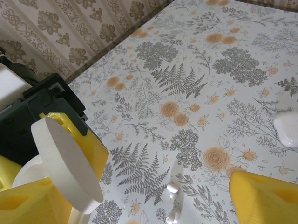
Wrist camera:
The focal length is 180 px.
Input: pointing at the earbuds at (171, 188): required horizontal and vertical move
In cm, please.
Output: right by 3.7 centimeters, down by 17.5 centimeters
Input: What distance separates the earbuds at (171, 188) from the camera? In cm, please.
Output: 30.7 centimeters
